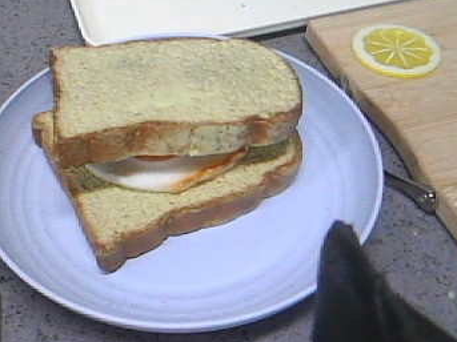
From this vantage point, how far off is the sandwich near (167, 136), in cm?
34.0 cm

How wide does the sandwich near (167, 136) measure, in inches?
6.0 in

